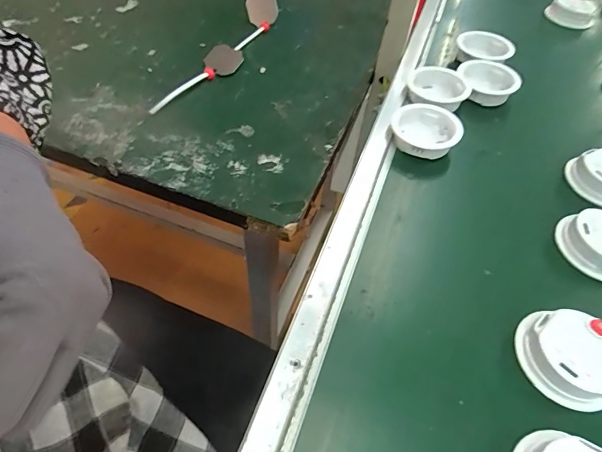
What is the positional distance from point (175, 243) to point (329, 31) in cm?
86.2

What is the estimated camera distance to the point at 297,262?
1.049 m

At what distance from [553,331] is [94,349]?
36.9cm

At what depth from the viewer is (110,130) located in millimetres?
451

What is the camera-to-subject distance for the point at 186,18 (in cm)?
61.9

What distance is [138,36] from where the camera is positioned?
1.894 ft

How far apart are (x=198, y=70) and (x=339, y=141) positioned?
0.731 feet

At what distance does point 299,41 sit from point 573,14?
1.406 ft

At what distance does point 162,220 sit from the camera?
3.605ft

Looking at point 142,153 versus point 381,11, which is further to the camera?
point 381,11

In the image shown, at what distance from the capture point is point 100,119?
18.19 inches

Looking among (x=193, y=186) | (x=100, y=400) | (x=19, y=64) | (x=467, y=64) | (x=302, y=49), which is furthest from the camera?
(x=302, y=49)

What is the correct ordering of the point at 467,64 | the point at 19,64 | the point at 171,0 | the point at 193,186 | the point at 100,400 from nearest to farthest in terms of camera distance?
1. the point at 19,64
2. the point at 100,400
3. the point at 193,186
4. the point at 467,64
5. the point at 171,0

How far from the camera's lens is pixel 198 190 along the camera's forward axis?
0.408 m

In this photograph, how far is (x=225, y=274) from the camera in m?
1.245

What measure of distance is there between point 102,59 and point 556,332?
0.603 meters

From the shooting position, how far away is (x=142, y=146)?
44.0cm

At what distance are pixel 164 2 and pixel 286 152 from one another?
0.402 m

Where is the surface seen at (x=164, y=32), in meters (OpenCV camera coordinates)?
(-0.205, -0.289, 0.594)

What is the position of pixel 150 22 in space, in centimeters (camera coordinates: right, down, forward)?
(-23.2, -31.3, 61.0)

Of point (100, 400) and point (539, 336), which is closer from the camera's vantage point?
point (539, 336)

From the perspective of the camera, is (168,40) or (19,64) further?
(168,40)

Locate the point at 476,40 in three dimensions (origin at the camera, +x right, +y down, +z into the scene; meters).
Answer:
(0.239, -0.253, 0.540)
